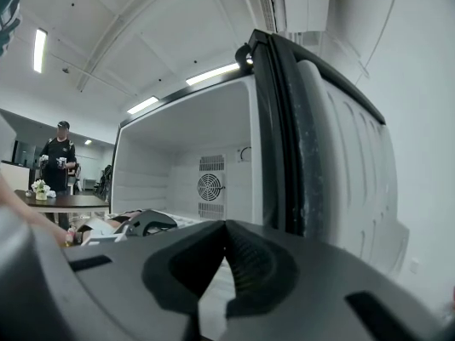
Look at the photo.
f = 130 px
the round fan grille located at (210,188) grasp width (inches):
3.1
the round fan grille located at (210,188) observed depth (inches):
15.0
